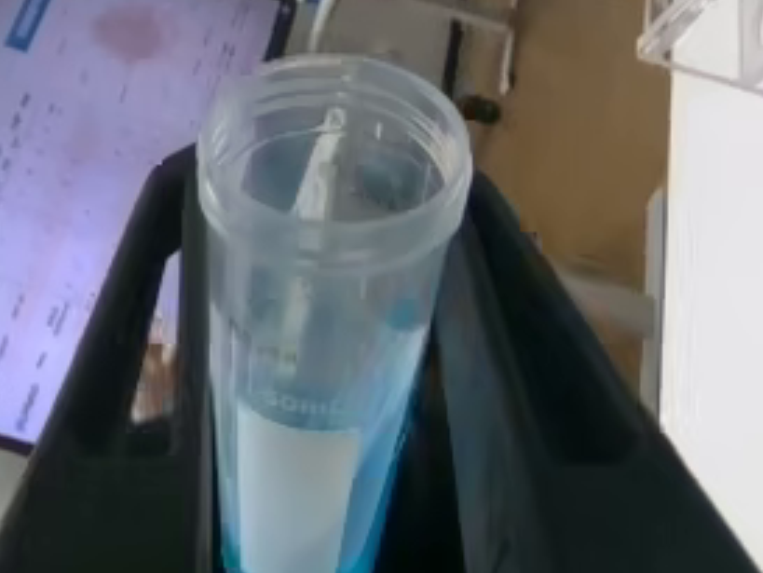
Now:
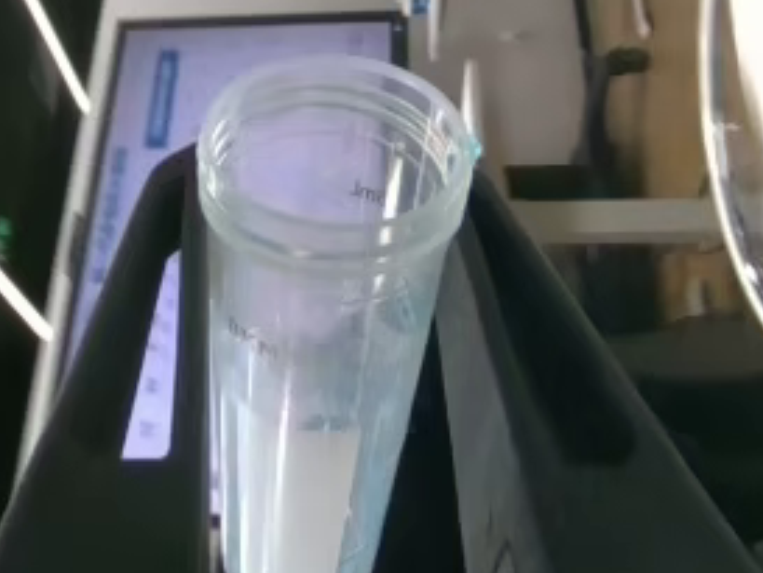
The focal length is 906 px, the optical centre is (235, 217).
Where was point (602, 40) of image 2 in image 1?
[464, 83]
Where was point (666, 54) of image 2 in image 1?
[516, 115]
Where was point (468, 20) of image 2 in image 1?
[351, 23]
